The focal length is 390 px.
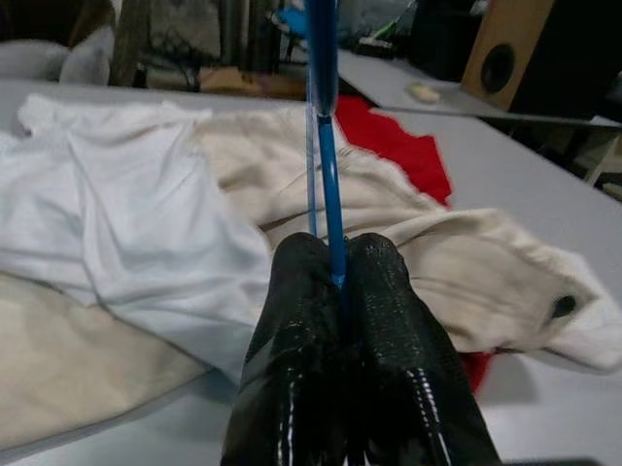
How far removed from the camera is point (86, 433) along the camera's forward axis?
0.586ft

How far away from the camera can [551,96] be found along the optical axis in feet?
2.934

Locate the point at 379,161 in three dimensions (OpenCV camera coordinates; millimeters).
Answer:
(58, -57, 340)

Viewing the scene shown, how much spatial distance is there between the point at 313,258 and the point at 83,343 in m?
0.179

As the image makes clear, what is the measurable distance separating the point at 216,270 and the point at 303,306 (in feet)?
0.503

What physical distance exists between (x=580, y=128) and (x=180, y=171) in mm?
1025

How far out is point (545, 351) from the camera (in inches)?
11.32

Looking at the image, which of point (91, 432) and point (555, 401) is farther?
point (555, 401)

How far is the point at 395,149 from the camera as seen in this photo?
1.795 ft

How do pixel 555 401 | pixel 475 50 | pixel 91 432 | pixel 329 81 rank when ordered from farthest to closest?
pixel 475 50, pixel 555 401, pixel 91 432, pixel 329 81

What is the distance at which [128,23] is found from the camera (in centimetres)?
110.0

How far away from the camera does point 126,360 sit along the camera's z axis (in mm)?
202

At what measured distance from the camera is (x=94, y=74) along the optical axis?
112.3 centimetres

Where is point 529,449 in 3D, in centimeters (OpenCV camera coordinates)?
(12.3, 12.7, 22.3)

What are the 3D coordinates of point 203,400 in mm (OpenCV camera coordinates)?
(-56, 90, 204)

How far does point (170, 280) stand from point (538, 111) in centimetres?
97.4

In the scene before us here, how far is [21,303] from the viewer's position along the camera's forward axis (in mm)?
213

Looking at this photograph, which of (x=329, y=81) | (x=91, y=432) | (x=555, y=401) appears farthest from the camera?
(x=555, y=401)

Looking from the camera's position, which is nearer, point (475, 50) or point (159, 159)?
point (159, 159)

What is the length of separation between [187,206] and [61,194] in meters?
0.083

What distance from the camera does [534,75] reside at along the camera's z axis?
2.837 ft

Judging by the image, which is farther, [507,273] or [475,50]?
[475,50]

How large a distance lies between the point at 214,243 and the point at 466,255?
14.5 centimetres
